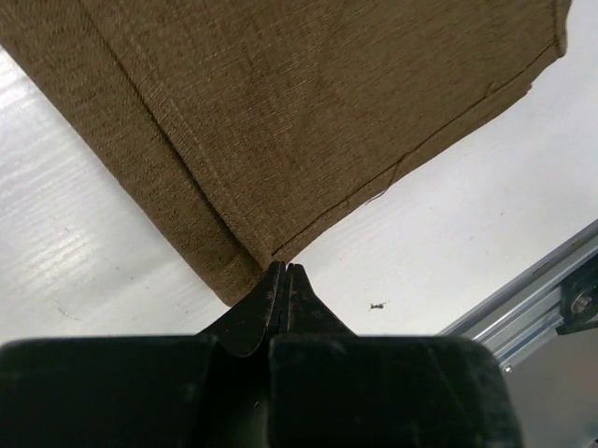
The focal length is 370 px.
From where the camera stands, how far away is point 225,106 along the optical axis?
15.1 centimetres

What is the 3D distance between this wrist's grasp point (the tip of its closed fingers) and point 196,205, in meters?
0.05

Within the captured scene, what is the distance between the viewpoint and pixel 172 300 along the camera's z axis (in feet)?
0.60

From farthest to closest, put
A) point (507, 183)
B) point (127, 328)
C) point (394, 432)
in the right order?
point (507, 183) → point (127, 328) → point (394, 432)

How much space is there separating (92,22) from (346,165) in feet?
0.39

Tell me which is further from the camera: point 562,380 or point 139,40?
point 562,380

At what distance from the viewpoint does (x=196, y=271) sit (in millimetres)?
178

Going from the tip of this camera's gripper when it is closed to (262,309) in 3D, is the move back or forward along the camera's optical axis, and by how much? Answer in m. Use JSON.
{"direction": "back", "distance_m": 0.056}

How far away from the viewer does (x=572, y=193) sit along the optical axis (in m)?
0.29

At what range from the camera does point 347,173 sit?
19.0 centimetres

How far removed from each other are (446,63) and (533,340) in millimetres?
319

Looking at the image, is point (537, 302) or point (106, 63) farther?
point (537, 302)

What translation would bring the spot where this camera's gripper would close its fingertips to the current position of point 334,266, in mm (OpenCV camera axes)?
(25, 6, 69)

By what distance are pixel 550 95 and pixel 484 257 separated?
11.9 centimetres

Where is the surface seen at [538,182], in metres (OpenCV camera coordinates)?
(0.176, -0.035, 0.269)

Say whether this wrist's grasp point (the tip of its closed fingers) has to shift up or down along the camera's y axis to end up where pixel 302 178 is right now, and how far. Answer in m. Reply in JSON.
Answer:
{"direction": "up", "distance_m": 0.041}

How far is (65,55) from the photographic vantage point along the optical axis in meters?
0.12

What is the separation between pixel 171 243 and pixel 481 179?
0.20 metres

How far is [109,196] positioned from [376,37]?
0.14 metres

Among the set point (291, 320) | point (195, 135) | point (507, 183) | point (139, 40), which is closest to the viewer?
point (291, 320)

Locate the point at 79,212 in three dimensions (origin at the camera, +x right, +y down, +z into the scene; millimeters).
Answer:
(-91, -7, 148)

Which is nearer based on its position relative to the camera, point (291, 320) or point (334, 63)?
point (291, 320)

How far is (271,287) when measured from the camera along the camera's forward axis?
11.3 centimetres

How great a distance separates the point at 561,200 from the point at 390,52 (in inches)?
8.39

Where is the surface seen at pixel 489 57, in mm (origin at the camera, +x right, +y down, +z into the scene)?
(103, -94, 198)

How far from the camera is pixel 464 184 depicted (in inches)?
9.31

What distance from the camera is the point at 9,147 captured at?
0.13 meters
